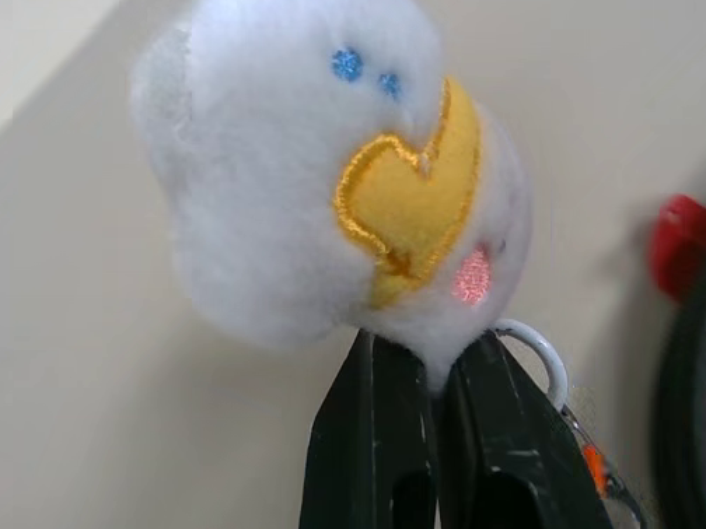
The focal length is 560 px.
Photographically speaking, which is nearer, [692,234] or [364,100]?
[364,100]

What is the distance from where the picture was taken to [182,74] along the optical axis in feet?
0.24

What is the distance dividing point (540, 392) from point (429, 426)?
17 mm

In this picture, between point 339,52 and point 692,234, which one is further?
point 692,234

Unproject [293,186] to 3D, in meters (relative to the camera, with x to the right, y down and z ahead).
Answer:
(-0.007, -0.009, 0.067)

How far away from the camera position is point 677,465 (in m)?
0.11

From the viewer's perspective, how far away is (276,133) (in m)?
0.07

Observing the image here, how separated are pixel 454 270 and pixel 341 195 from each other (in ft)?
0.06

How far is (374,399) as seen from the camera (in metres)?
0.07

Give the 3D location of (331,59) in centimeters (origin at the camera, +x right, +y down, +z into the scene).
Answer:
(-0.3, -2.4, 6.6)

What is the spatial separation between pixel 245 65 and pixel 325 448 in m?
0.04

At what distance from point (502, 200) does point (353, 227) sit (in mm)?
22

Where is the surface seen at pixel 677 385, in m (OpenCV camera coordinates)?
(0.070, 0.026, 0.116)

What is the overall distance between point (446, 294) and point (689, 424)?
75mm

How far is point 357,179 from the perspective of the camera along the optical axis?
6.8 centimetres

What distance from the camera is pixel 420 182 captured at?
69 millimetres

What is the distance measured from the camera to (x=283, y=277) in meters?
0.07

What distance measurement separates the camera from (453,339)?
71 mm

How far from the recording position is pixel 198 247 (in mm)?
65

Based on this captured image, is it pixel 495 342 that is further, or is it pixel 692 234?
pixel 692 234
